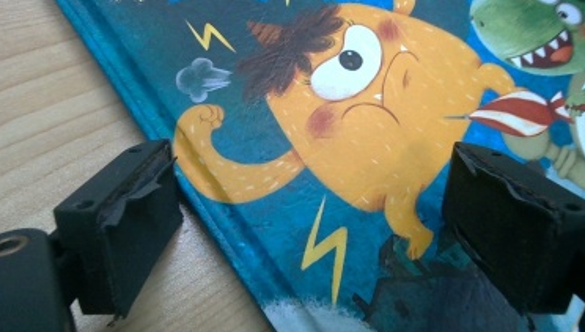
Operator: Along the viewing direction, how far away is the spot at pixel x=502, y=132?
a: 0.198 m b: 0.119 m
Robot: b
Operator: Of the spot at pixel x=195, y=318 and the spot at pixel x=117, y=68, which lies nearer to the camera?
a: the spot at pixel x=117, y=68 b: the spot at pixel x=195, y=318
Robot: b
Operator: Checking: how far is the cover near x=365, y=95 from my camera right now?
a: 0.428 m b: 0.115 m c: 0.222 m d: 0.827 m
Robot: b
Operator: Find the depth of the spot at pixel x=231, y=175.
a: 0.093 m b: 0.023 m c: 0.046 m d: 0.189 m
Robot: a
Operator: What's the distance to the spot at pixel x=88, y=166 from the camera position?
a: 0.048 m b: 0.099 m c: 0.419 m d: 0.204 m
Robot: b
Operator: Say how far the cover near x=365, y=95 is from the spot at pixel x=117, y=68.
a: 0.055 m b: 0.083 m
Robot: b
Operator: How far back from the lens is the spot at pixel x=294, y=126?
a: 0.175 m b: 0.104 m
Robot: b
